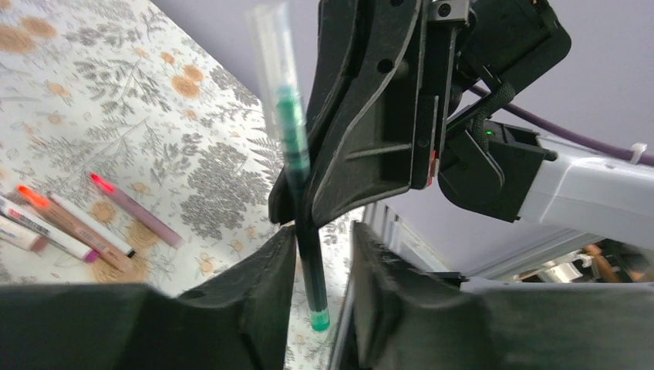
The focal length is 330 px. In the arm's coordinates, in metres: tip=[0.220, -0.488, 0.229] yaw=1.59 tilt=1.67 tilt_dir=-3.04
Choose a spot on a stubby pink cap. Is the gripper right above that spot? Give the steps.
Stubby pink cap: pixel (94, 254)
Going straight down, the gripper lands at: (323, 230)
Error right in the image ≈ -0.075 m
Error up in the image ≈ 0.064 m, ignoring height (the point only appears below the landing spot because of the viewpoint)
Image right, in the arm's axes = (cos(yaw), sin(yaw)) = (cos(1.59), sin(1.59)) = (-0.019, 1.000)
Image up, in the arm's axes = (-sin(yaw), cos(yaw)) = (-1.000, -0.019)
Move = error right × image right + error up × image up = -0.075 × (-0.019, 1.000) + 0.064 × (-1.000, -0.019) = (-0.063, -0.076) m
Goal = tip + move = (0.220, -0.488) + (-0.063, -0.076) = (0.157, -0.564) m
Distance to move = √((-0.063)² + (-0.076)²) = 0.099 m
Lined up (within 0.02 m)? 0.099 ≥ 0.02, so no
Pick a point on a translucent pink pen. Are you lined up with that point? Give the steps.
Translucent pink pen: pixel (173, 239)
Going straight down, the gripper lands at: (323, 230)
Error right in the image ≈ -0.023 m
Error up in the image ≈ 0.106 m, ignoring height (the point only appears below the landing spot because of the viewpoint)
Image right, in the arm's axes = (cos(yaw), sin(yaw)) = (cos(1.59), sin(1.59)) = (-0.019, 1.000)
Image up, in the arm's axes = (-sin(yaw), cos(yaw)) = (-1.000, -0.019)
Move = error right × image right + error up × image up = -0.023 × (-0.019, 1.000) + 0.106 × (-1.000, -0.019) = (-0.106, -0.025) m
Goal = tip + move = (0.220, -0.488) + (-0.106, -0.025) = (0.114, -0.513) m
Distance to move = √((-0.106)² + (-0.025)²) = 0.109 m
Lined up (within 0.02 m)? 0.109 ≥ 0.02, so no
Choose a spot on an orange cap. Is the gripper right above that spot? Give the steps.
Orange cap: pixel (37, 200)
Going straight down, the gripper lands at: (323, 230)
Error right in the image ≈ -0.131 m
Error up in the image ≈ 0.091 m
Image right, in the arm's axes = (cos(yaw), sin(yaw)) = (cos(1.59), sin(1.59)) = (-0.019, 1.000)
Image up, in the arm's axes = (-sin(yaw), cos(yaw)) = (-1.000, -0.019)
Move = error right × image right + error up × image up = -0.131 × (-0.019, 1.000) + 0.091 × (-1.000, -0.019) = (-0.089, -0.133) m
Goal = tip + move = (0.220, -0.488) + (-0.089, -0.133) = (0.131, -0.621) m
Distance to move = √((-0.089)² + (-0.133)²) = 0.160 m
Lined up (within 0.02 m)? 0.160 ≥ 0.02, so no
